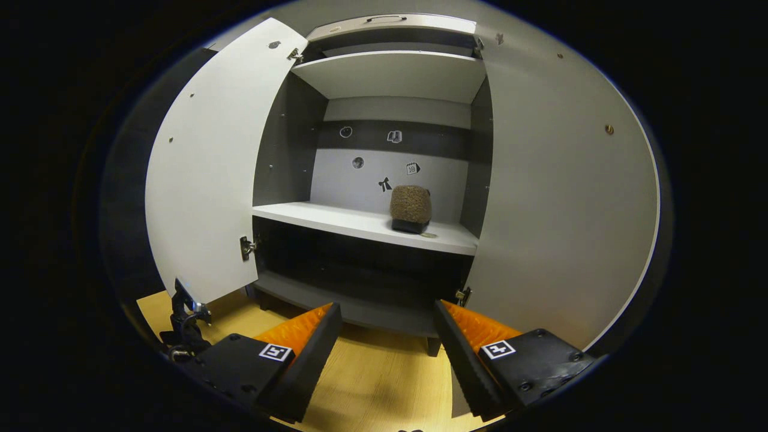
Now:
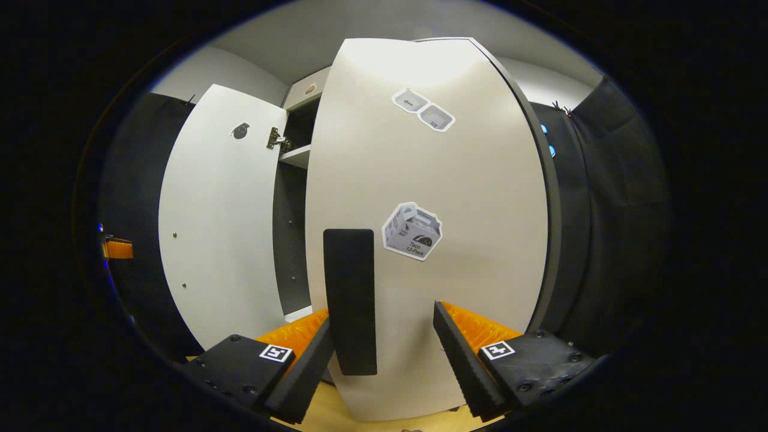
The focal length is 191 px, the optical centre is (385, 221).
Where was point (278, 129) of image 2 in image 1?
[299, 50]
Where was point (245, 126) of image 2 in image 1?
[278, 42]
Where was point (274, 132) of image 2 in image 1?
[295, 51]
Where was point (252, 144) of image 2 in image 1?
[278, 54]
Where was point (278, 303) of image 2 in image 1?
[253, 187]
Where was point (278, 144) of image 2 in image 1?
[295, 58]
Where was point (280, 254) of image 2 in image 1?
[268, 140]
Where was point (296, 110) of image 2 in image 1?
[316, 41]
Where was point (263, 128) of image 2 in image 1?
[289, 46]
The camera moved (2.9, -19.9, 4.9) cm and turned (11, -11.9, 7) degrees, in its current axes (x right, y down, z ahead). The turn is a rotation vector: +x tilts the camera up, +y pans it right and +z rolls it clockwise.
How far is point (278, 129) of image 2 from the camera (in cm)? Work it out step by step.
In image 1: (299, 50)
Lens distortion: too large to triangulate
Estimated depth ≈ 37.3 cm
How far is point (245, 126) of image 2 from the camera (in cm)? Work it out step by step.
In image 1: (278, 42)
Lens distortion: too large to triangulate
Estimated depth ≈ 28.2 cm
